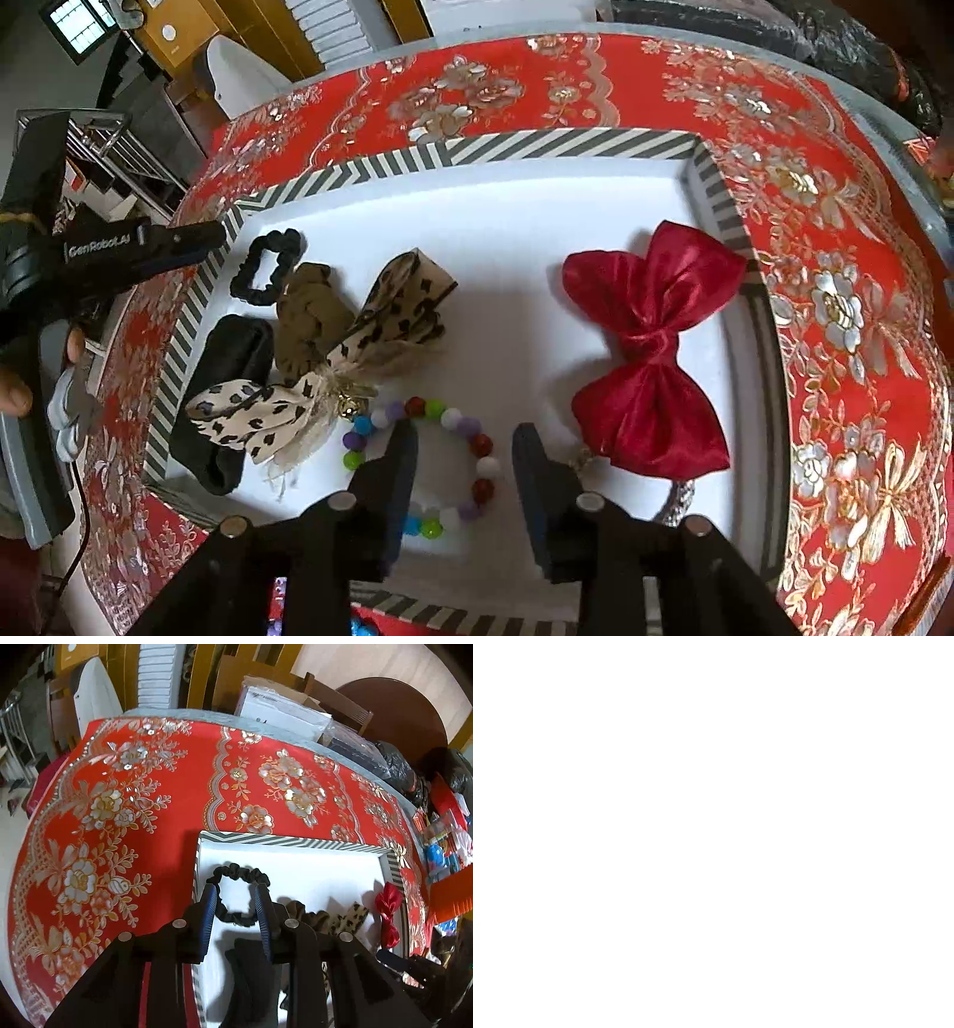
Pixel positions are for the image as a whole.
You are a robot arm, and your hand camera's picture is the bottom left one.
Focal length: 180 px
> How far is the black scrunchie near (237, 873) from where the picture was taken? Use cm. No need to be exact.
Somewhere near 18 cm.
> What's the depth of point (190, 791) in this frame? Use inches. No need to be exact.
It's 9 in away.
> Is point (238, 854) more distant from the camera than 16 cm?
yes
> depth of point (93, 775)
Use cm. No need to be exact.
20 cm or so.
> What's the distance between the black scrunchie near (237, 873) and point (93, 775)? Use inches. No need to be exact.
Somewhere around 10 in.
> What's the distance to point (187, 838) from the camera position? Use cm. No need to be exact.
Looks like 20 cm.
